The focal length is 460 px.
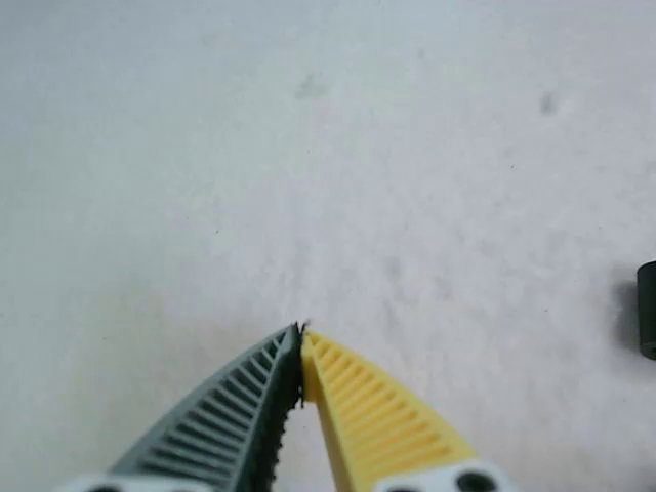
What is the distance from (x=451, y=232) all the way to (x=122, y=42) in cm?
28.1

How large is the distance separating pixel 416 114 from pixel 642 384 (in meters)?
0.165

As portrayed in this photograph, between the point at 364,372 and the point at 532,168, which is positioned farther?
the point at 532,168

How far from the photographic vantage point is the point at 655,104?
239 mm

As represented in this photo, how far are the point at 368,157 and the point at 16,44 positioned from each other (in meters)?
0.314

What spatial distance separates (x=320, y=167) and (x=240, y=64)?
0.372 ft

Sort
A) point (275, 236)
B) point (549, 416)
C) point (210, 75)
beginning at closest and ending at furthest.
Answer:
point (549, 416) → point (275, 236) → point (210, 75)

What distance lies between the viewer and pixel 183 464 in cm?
8.0

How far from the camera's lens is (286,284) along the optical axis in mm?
205

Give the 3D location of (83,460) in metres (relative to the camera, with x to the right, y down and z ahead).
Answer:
(-0.093, 0.080, 0.175)

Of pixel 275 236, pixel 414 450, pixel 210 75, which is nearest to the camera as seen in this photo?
pixel 414 450

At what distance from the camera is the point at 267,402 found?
0.325 feet

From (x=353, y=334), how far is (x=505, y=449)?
68mm

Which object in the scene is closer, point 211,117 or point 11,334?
point 11,334

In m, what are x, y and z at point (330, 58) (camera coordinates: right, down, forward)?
(0.001, -0.120, 0.294)

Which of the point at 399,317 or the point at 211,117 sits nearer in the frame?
the point at 399,317

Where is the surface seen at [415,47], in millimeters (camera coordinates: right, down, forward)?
(54, -125, 290)

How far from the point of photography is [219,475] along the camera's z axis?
79 mm

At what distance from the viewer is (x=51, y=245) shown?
23.4cm

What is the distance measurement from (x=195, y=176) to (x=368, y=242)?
0.341 feet

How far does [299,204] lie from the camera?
0.750ft

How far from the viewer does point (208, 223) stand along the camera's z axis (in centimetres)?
22.9

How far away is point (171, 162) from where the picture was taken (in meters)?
0.258
